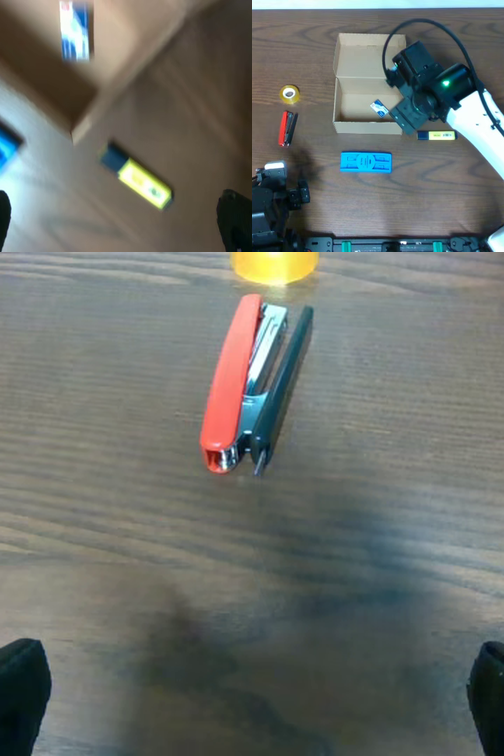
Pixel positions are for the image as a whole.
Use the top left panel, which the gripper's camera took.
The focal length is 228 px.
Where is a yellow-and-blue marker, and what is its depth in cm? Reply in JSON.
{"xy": [139, 183], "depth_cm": 29.4}
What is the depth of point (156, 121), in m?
0.291
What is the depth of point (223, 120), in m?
0.303
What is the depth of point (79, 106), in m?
0.274
